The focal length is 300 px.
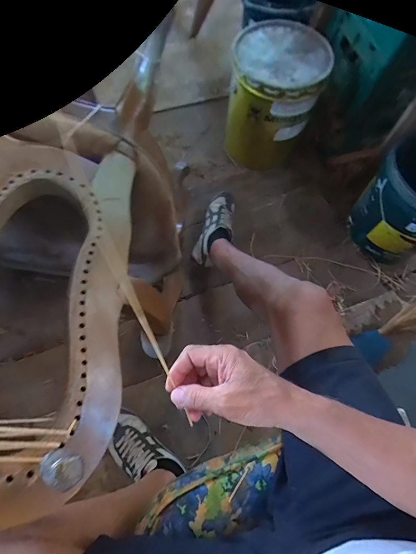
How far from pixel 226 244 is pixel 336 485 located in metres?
0.608

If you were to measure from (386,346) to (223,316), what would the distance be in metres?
0.459

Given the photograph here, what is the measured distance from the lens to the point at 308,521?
0.371 m

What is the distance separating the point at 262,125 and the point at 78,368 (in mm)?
930

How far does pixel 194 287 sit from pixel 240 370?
0.645 meters

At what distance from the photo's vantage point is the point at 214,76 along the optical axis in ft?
4.299

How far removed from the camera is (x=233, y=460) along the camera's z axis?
47.7 cm

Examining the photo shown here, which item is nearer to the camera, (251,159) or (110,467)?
(110,467)

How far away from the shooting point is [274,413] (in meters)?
0.303

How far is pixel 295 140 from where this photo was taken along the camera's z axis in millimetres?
1050

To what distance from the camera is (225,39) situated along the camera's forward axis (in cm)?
131.4

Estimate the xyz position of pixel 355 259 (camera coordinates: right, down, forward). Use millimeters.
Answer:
(513, -62, 1052)

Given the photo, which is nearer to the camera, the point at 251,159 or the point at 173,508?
the point at 173,508

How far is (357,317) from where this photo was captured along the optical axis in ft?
2.996

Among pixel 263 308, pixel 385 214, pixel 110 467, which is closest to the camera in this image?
pixel 263 308

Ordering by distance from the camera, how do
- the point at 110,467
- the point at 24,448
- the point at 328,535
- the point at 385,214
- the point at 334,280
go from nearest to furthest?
the point at 24,448 < the point at 328,535 < the point at 110,467 < the point at 385,214 < the point at 334,280

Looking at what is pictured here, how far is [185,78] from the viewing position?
4.447ft

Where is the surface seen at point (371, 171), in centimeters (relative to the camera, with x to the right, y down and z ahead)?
(59.3, -38.4, 109.8)

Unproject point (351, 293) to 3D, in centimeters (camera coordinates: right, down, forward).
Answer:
(45.6, 5.1, 95.8)

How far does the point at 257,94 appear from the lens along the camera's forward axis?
87.0 cm

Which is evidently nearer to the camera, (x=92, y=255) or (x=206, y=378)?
(x=206, y=378)

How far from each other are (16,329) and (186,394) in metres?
0.758

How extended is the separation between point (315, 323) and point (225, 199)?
617 millimetres
